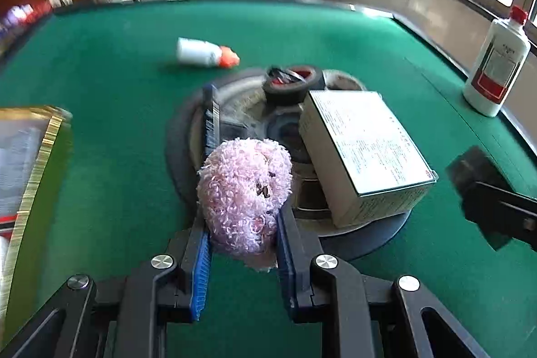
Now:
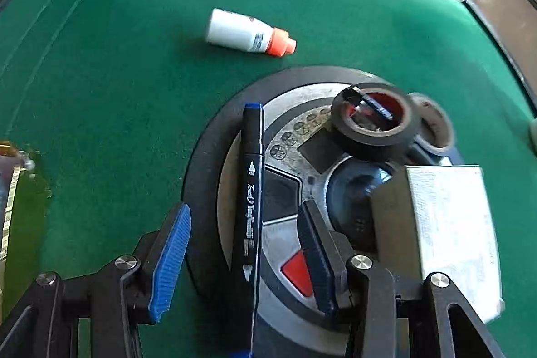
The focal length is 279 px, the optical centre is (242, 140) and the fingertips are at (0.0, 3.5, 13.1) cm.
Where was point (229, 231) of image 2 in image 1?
[199, 158]
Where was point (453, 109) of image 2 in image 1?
[376, 84]
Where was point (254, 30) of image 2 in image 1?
[208, 49]
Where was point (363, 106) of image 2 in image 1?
[283, 76]
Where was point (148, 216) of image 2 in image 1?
[141, 159]
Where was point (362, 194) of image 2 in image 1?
[293, 131]
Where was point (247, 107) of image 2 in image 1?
[204, 89]
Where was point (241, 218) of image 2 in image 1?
[206, 148]
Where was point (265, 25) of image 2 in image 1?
[215, 46]
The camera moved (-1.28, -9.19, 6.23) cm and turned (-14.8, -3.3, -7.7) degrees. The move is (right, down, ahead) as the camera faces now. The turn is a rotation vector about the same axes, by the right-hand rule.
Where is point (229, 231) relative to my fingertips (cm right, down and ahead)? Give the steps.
Match in image 1: (199, 158)
Lens distortion: small
With the camera's turn undone = (199, 158) rotated by (14.8, 3.3, 7.7) degrees = (218, 81)
Disparity in y = 81 - 231 = -150 px
Pixels from centre = 81 - 140 = -59 px
Depth = (focal length * move down - pixels from centre * move ahead) / disparity = (279 * (-9.19) - (-59) * 6.23) / (-150) = (-2564.01 - (-367.57)) / (-150) = -2196.44 / (-150) = 14.6 cm
Right of the camera ~ -0.7 cm
Down from the camera ~ 5.0 cm
From the fingertips = (right, down, depth) - fingertips = (-0.7, 5.0, 14.6) - (0.0, 3.5, 13.1) = (-0.7, 1.5, 1.5) cm
Between the fingers? no
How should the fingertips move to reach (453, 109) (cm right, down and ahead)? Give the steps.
Match in image 1: (376, 84)
Lens distortion: noticeable, but triangulation still works here
With the camera's turn undone = (376, 84) rotated by (14.8, 3.3, 7.7) degrees = (421, 23)
Disparity in y = 23 - 109 = -86 px
Pixels from centre = 23 - 140 = -117 px
Depth = (focal length * move down - pixels from centre * move ahead) / disparity = (279 * (-9.19) - (-117) * 6.23) / (-86) = (-2564.01 - (-728.91)) / (-86) = -1835.1 / (-86) = 21.3 cm
Right of the camera ~ 20.6 cm
Down from the camera ~ -3.0 cm
From the fingertips = (right, down, depth) - fingertips = (20.6, -3.0, 21.3) - (0.0, 3.5, 13.1) = (20.6, -6.5, 8.2) cm
Between the fingers? no
